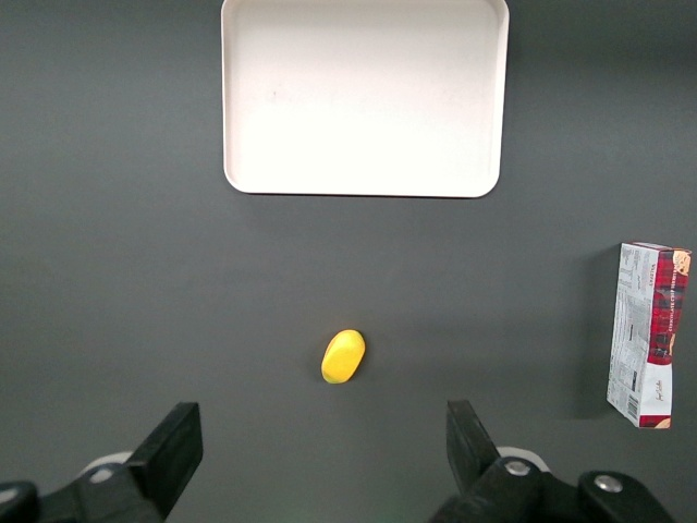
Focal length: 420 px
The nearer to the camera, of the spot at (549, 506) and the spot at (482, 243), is the spot at (549, 506).
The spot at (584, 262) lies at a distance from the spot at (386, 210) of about 291 millimeters.
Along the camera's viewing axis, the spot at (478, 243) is 599 millimeters out.
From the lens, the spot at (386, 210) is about 596 millimeters away.
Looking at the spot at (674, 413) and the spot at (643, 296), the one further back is the spot at (674, 413).
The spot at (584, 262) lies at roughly 598 millimeters from the camera.
